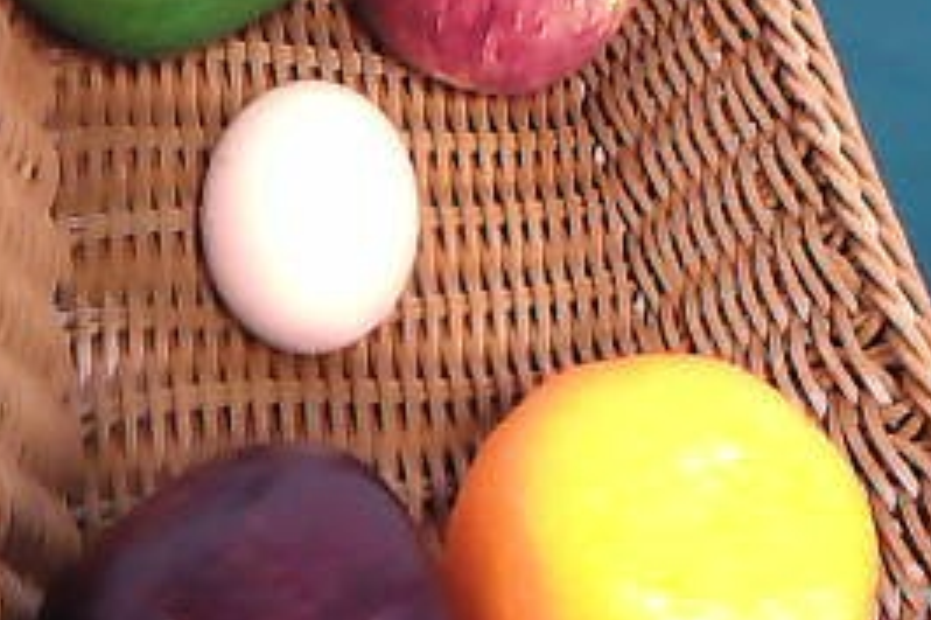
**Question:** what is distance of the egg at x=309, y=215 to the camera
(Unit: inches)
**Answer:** 12.1 inches

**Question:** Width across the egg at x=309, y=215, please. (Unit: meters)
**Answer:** 0.043 meters

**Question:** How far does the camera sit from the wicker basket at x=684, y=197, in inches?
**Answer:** 14.3 inches

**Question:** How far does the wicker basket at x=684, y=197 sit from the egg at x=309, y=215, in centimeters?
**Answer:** 9.7 centimeters

